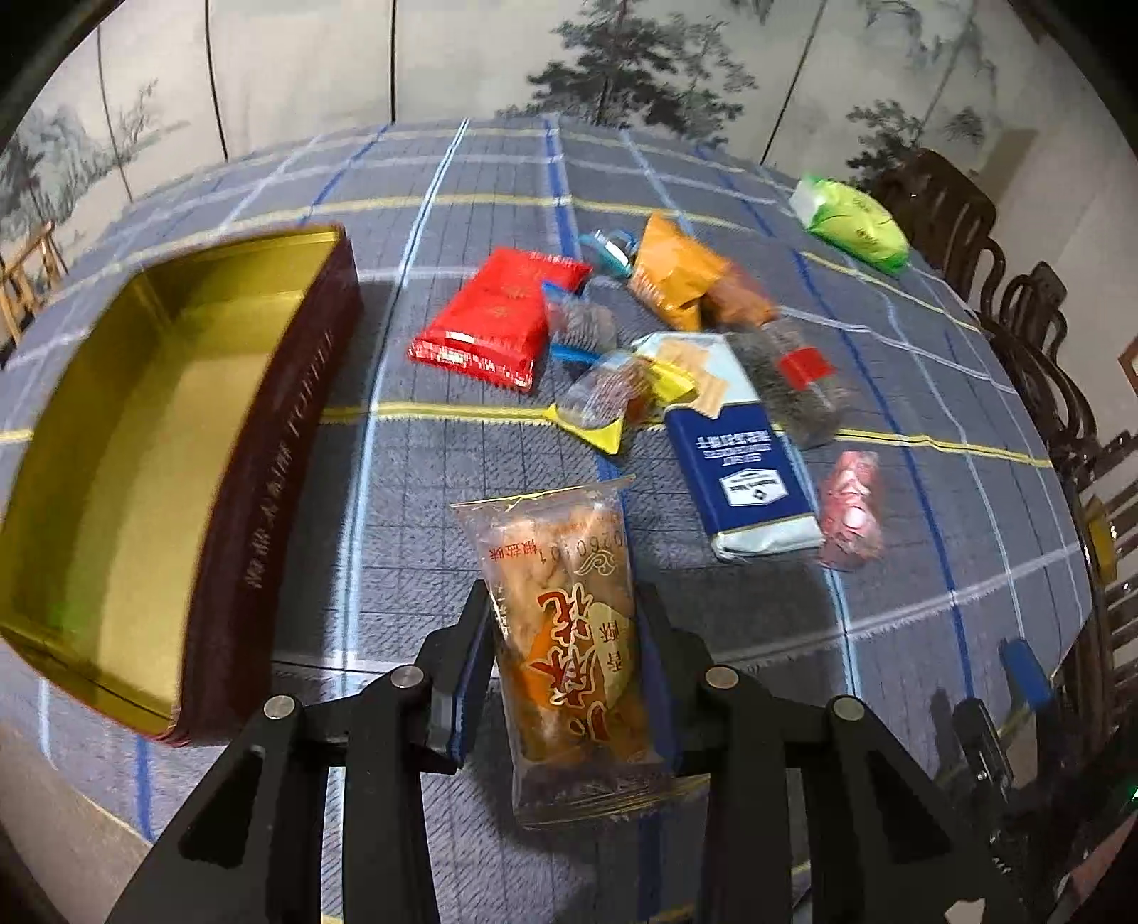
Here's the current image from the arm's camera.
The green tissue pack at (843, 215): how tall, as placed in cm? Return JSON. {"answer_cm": 5.5}
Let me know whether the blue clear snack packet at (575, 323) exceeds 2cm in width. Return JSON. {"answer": true}
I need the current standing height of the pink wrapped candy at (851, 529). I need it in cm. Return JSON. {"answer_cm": 3.1}
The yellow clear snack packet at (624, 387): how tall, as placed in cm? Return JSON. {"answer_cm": 2.5}
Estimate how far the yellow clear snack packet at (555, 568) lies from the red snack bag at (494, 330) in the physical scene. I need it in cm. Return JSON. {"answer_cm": 13.4}
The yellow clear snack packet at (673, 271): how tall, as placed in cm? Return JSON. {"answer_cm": 4.3}
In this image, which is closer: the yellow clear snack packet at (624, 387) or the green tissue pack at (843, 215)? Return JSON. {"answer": "yellow clear snack packet"}
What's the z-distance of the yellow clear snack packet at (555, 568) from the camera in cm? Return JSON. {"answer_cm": 10.4}
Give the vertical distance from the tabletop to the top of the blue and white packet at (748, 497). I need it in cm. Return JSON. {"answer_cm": 1.6}
